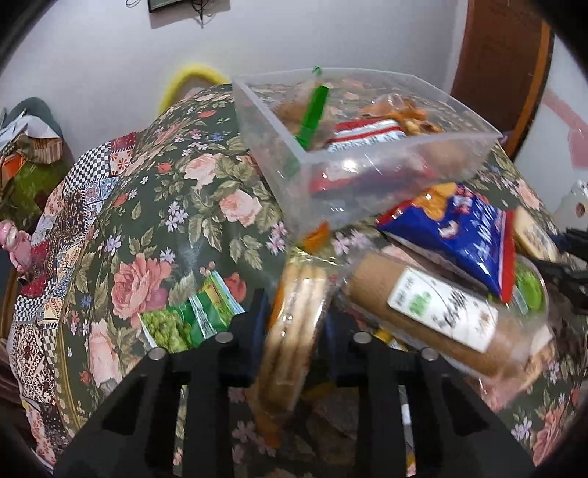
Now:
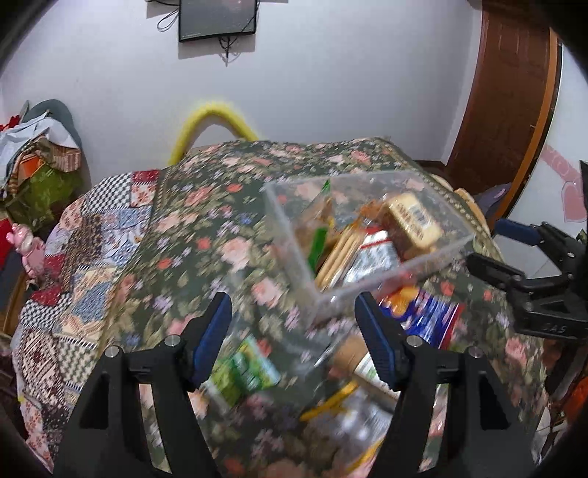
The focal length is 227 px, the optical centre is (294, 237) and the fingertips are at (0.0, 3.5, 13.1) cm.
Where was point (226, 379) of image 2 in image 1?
[178, 336]
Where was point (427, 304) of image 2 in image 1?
[471, 202]
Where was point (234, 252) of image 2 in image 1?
[200, 168]
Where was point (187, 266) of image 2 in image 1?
[144, 194]
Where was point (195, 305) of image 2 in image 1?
[148, 238]
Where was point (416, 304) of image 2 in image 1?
[457, 203]
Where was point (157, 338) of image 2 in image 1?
[103, 290]
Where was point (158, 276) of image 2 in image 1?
[113, 214]
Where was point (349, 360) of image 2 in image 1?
[375, 290]
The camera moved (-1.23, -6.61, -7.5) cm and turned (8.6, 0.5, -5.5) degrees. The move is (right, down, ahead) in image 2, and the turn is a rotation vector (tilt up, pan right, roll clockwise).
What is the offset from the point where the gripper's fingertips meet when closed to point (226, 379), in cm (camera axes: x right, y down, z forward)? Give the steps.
Match in image 1: (178, 336)
Lens distortion: large, but it has little effect on this depth
Without the rotation = (178, 336) rotated by (-8.6, -0.5, 5.5) degrees = (155, 367)
Shift in x = 155 - 226 = -71 px
Pixels from centre = 155 - 294 = -139 px
Depth = (focal length · move right - pixels from centre · move ahead) / shift = (227 · (-1.23) - (-139) · (-7.5)) / (-71) = (-279.21 - 1042.5) / (-71) = -1321.71 / (-71) = 18.6 cm
Right of the camera ≈ -6.8 cm
Down from the camera ≈ 14.1 cm
Offset = (right, down, depth) - fingertips = (-6.8, 14.1, 18.6) - (0.0, 3.5, 13.1) = (-6.8, 10.6, 5.5) cm
Between the fingers? no
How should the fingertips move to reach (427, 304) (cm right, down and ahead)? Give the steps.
Match in image 1: (471, 202)
Lens distortion: too large to triangulate
Estimated depth ≈ 20.4 cm
Right of the camera ≈ 14.1 cm
Down from the camera ≈ 7.1 cm
Offset = (right, down, depth) - fingertips = (14.1, 7.1, 20.4) - (0.0, 3.5, 13.1) = (14.1, 3.6, 7.3) cm
Between the fingers? no
